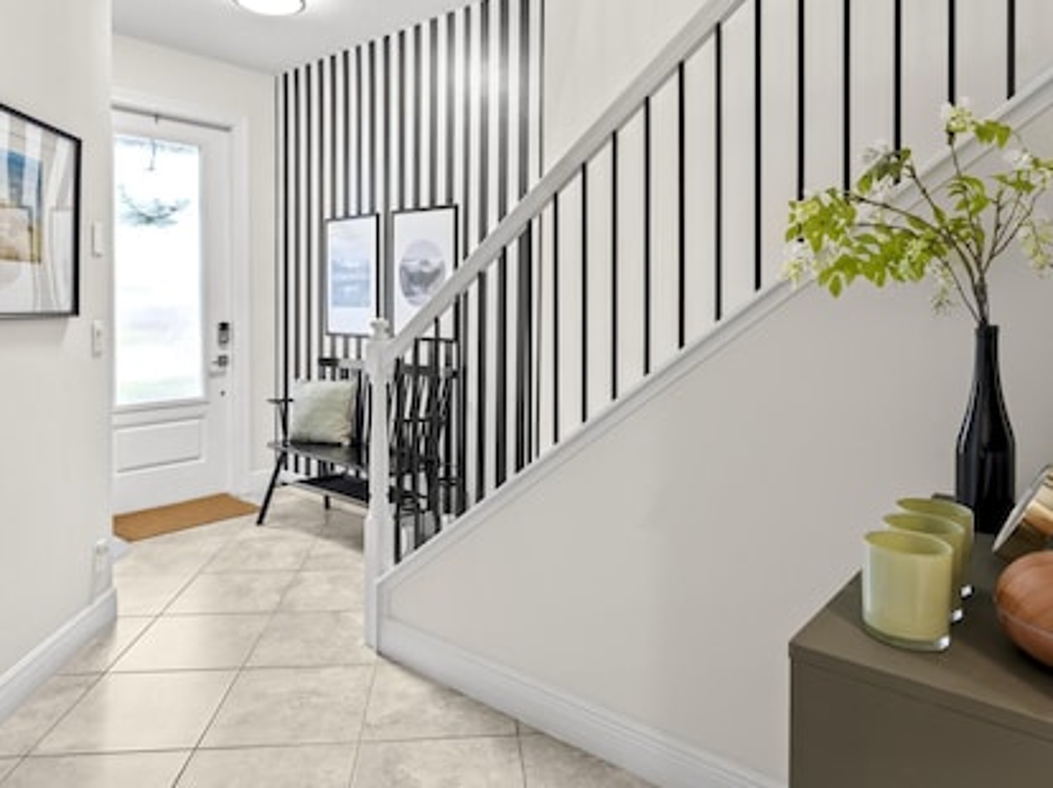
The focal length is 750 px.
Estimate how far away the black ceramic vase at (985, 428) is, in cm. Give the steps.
Edges: (985, 322), (985, 534)
True size ≈ 37.2 cm
Size in pixels = 534 − 322 = 212 px
Depth = focal length × true size ÷ size in pixels = 750 × 37.2 ÷ 212 = 131.6 cm
